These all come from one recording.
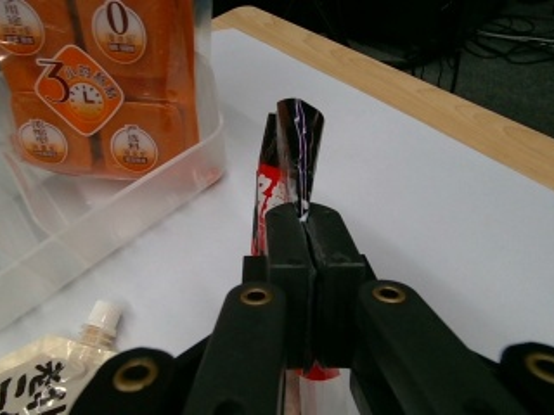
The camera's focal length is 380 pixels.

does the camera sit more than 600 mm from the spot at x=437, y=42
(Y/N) Y
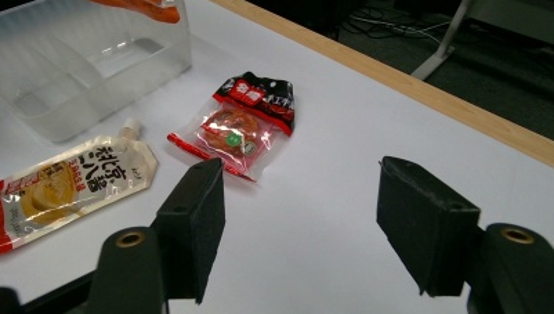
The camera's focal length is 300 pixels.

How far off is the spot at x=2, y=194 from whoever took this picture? 291 mm
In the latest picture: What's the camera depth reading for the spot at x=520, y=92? 1506 mm
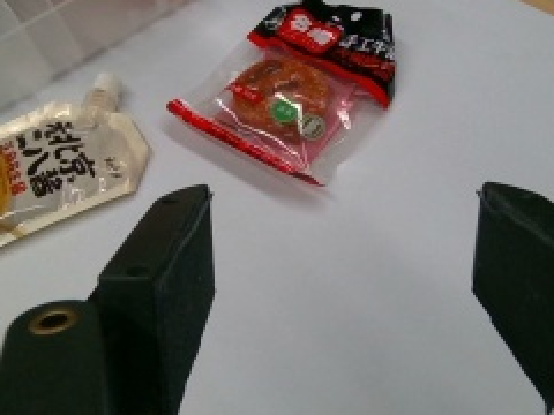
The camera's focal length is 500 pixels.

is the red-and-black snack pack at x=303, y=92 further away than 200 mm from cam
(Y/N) Y
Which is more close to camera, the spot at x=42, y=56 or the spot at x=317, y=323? The spot at x=317, y=323
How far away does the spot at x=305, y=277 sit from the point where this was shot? 263 mm
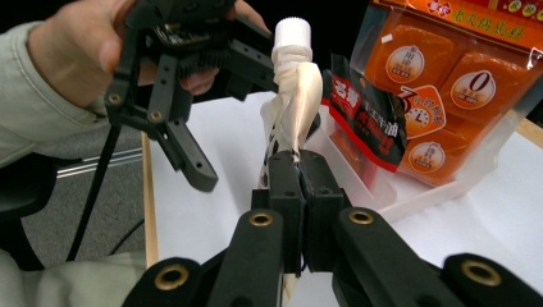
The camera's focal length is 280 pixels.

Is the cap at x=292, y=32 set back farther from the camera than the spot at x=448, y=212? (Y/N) N
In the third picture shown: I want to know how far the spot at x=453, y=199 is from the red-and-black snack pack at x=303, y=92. 111 mm
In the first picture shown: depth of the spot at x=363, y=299 70 mm
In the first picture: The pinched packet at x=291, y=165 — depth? 117 mm
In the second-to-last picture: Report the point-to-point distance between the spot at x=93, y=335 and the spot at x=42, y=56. 328 mm
